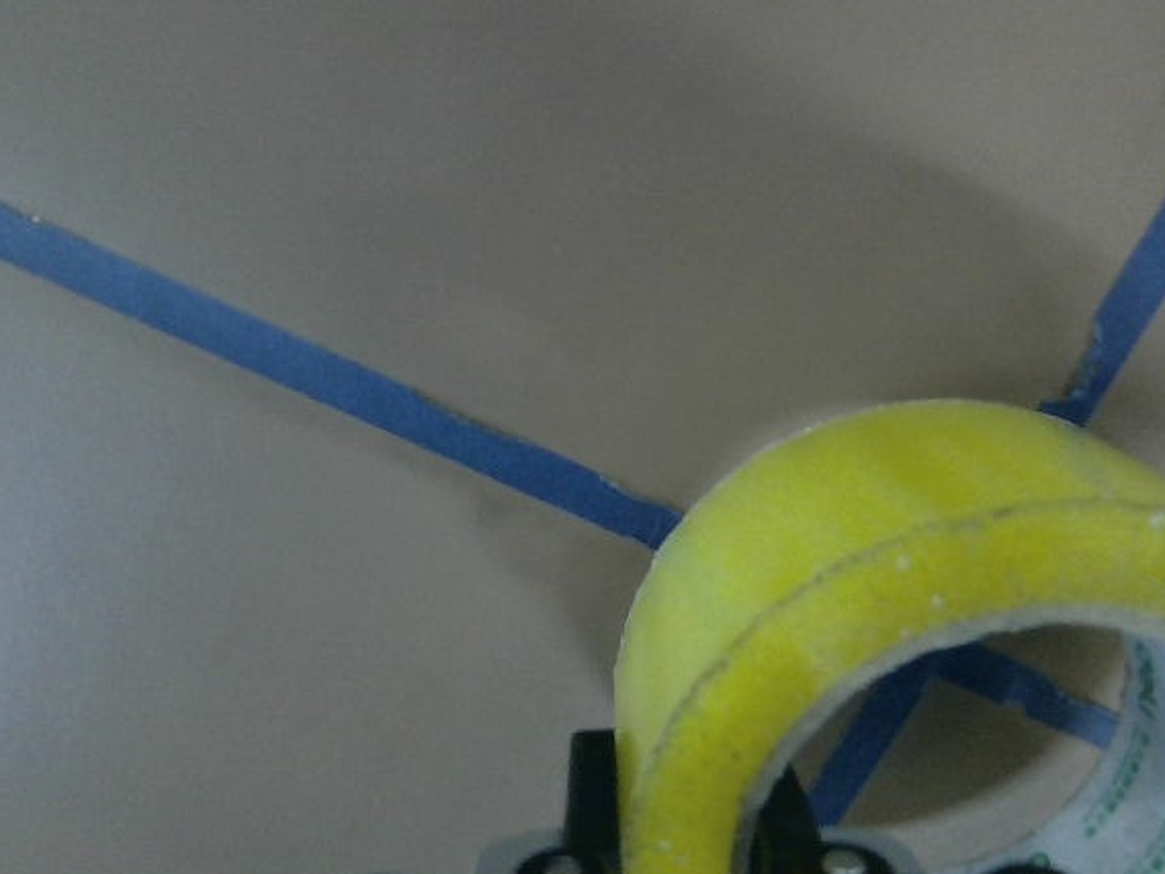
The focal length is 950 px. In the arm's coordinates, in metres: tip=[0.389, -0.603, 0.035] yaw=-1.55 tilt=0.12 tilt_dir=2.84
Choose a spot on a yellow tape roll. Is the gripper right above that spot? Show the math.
Yellow tape roll: pixel (897, 533)
Spot straight below the gripper: (674, 788)
Gap right in the image ≈ 0.028 m
Gap up in the image ≈ 0.053 m
Image right, in the arm's axes = (cos(yaw), sin(yaw)) = (cos(-1.55), sin(-1.55)) = (0.021, -1.000)
Image up, in the arm's axes = (-sin(yaw), cos(yaw)) = (1.000, 0.021)
Move = gap right × image right + gap up × image up = 0.028 × (0.021, -1.000) + 0.053 × (1.000, 0.021) = (0.054, -0.027) m
New position = tip + move = (0.389, -0.603) + (0.054, -0.027) = (0.443, -0.630) m
Length of the move = √(0.054² + (-0.027)²) = 0.060 m
Lined up (within 0.02 m)? 0.060 ≥ 0.02, so no
